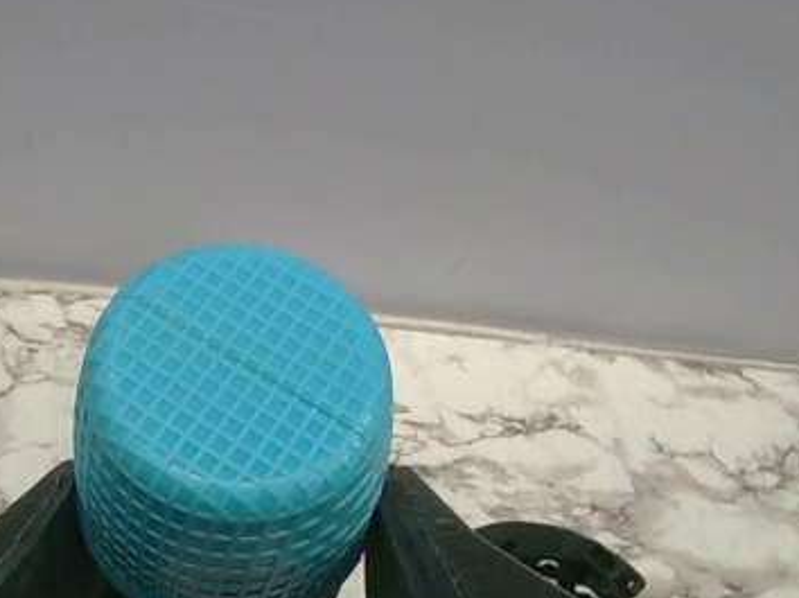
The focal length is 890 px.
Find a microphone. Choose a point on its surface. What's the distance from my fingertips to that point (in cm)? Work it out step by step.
Where the fingertips would meet: at (241, 487), depth ≈ 14.9 cm
Microphone: at (235, 382), depth ≈ 10.7 cm
Ahead = object depth − fingertip depth = 10.7 − 14.9 = -4.2 cm
Right of the fingertips ≈ 0.1 cm
Down from the fingertips ≈ -1.8 cm
Straight-line distance = √(ahead² + right² + down²) = √((-4.2)² + 0.1² + (-1.8)²) = 4.6 cm
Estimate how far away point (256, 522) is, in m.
0.103
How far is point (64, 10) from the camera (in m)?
0.453
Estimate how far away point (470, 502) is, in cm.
62.2
